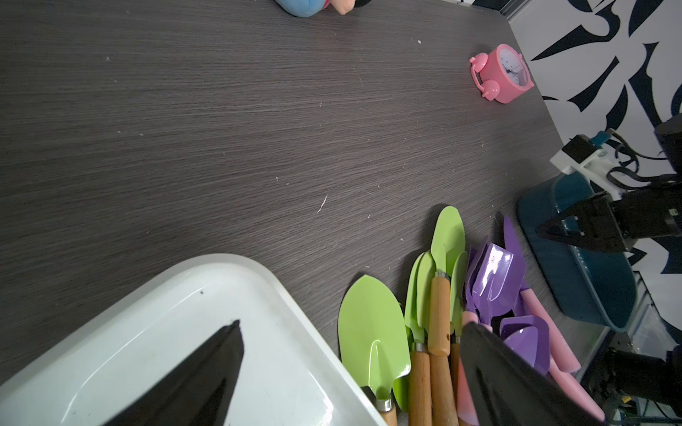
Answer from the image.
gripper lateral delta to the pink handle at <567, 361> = 295 mm right.
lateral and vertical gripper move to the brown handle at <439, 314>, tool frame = 101 mm right / 130 mm down.
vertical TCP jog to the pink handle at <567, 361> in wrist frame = 232 mm down.
